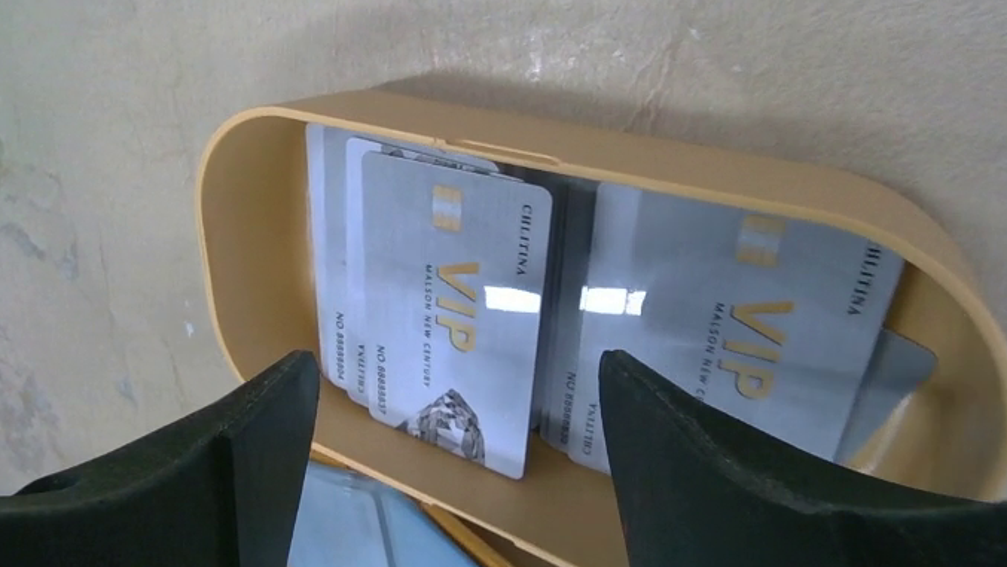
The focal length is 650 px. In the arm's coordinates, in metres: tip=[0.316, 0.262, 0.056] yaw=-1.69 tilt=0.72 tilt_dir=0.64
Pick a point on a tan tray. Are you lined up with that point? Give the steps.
Tan tray: at (945, 445)
Spot straight below the gripper: (501, 327)
Gap right in the picture ≈ 0.098 m
Gap up in the picture ≈ -0.008 m
Picture right, in the arm's axes = (cos(yaw), sin(yaw)) = (cos(-1.69), sin(-1.69)) = (-0.119, -0.993)
Picture up, in the arm's axes = (-sin(yaw), cos(yaw)) = (0.993, -0.119)
Move = gap right × picture right + gap up × picture up = 0.098 × (-0.119, -0.993) + (-0.008) × (0.993, -0.119) = (-0.020, -0.096) m
Goal = tip + move = (0.316, 0.262) + (-0.020, -0.096) = (0.296, 0.166) m
Distance to move = √((-0.020)² + (-0.096)²) = 0.098 m
Lined up (within 0.02 m)? 0.098 ≥ 0.02, so no
